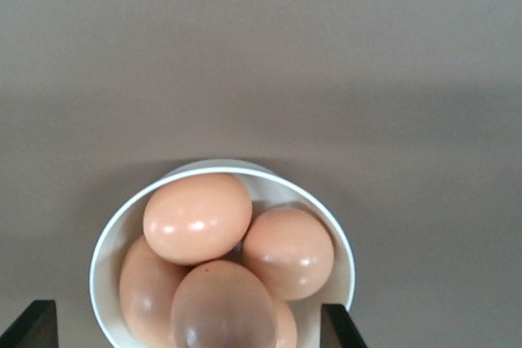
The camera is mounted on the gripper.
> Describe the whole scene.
A round white container holding several smooth brown eggs sits on a plain grey-brown surface. Two dark gripper fingers show at the bottom edge of the view, on either side of the container. The rest of the surface is empty, with a soft darker band of shadow across it.
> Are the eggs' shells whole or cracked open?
Whole
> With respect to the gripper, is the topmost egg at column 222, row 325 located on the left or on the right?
right
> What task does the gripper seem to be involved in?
Picking up or placing eggs
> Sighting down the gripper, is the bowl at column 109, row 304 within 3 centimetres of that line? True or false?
false
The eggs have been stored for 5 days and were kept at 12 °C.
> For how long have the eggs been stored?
5 days
